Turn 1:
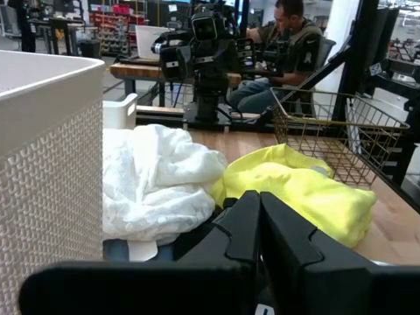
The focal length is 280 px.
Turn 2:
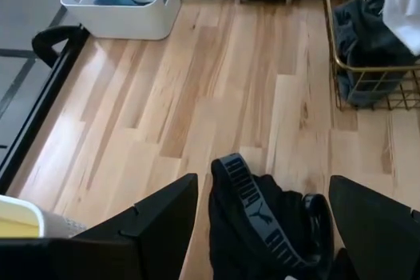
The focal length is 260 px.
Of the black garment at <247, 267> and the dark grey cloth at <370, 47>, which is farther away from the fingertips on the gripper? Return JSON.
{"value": "dark grey cloth"}
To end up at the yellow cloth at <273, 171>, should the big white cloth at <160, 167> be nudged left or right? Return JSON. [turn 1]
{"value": "right"}
